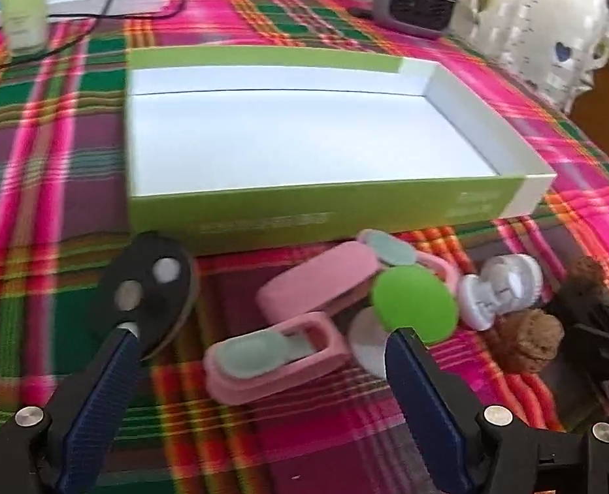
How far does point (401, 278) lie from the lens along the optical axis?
0.142m

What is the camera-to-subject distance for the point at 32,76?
0.239 metres

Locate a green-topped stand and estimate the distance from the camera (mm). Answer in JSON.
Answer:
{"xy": [413, 307], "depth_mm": 134}

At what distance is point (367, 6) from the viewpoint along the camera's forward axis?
534 millimetres

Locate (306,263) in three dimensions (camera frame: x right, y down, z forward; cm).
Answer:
(0.1, 0.6, 14.7)

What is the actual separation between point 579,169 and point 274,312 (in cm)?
33.9

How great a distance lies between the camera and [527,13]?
739mm

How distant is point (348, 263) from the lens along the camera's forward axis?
14.9 cm

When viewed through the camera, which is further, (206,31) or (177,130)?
(206,31)

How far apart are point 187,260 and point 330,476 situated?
8.7cm

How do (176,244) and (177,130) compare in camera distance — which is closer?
(176,244)

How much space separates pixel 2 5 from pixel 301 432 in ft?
1.234

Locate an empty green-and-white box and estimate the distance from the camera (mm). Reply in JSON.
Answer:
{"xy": [328, 203], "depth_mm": 164}

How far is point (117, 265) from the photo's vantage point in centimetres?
13.5

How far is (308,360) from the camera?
0.406 ft

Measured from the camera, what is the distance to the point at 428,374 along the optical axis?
0.299ft

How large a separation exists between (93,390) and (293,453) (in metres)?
0.071

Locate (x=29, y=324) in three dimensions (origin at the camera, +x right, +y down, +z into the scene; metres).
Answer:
(-0.104, 0.031, 0.125)

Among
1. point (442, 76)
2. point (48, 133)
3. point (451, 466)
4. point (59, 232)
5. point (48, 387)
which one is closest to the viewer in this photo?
point (451, 466)
